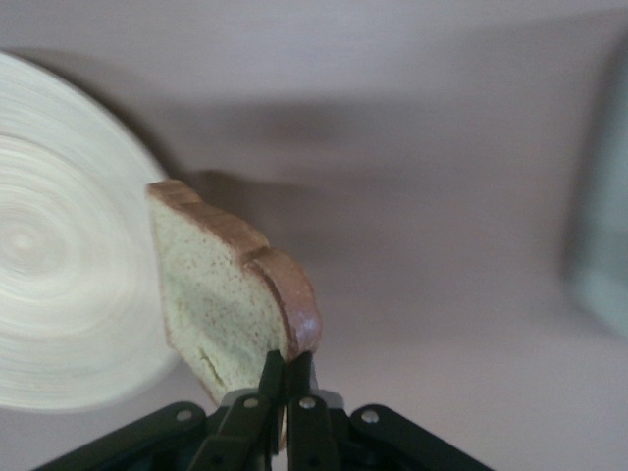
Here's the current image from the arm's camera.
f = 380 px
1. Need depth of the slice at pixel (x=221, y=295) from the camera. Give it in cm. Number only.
17.4
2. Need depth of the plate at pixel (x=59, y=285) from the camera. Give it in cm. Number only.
32.7
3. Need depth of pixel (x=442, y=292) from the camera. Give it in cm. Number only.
35.2
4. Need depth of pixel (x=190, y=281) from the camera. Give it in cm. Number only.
19.2
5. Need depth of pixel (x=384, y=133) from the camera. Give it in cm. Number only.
29.3
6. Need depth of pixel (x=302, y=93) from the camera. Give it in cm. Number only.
28.0
